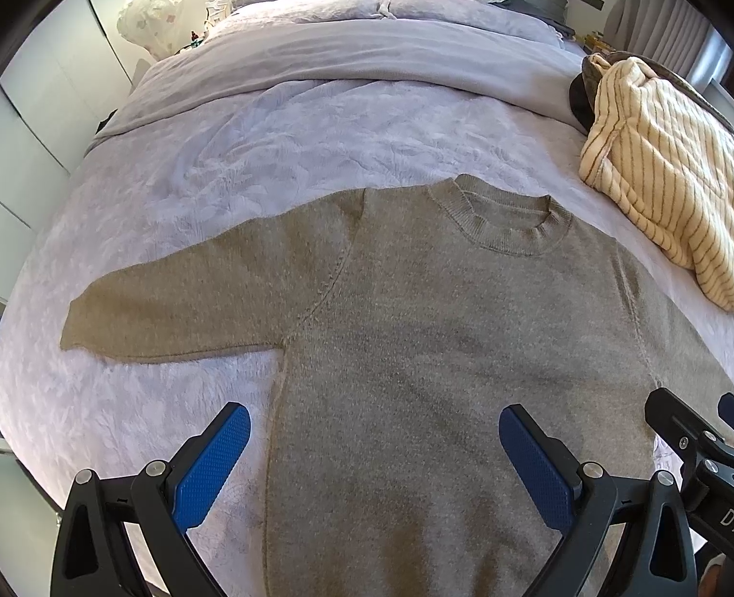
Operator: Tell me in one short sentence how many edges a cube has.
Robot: A cube has 12 edges.
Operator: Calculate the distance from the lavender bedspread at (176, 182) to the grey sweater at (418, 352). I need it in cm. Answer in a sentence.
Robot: A string stretched from the lavender bedspread at (176, 182) to the grey sweater at (418, 352) would measure 42 cm.
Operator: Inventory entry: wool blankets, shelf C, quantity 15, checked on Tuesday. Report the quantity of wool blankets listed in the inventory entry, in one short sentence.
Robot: The entry lists 15 wool blankets.
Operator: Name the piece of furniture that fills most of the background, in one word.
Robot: Bed
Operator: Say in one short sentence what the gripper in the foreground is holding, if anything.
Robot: The gripper isn't holding anything.
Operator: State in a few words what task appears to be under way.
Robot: Folding clothes on a bed
